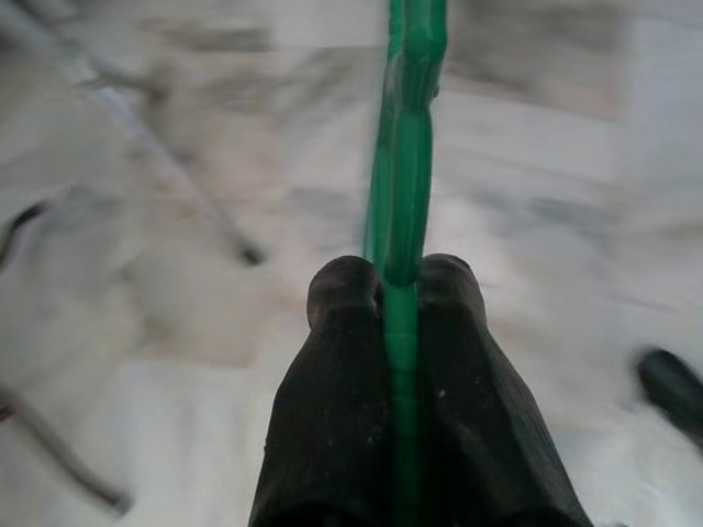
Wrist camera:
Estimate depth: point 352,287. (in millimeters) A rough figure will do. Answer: 81
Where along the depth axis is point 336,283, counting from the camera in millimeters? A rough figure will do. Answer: 83
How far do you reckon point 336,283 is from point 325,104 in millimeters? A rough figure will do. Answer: 810
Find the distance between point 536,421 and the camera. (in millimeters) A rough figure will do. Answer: 62
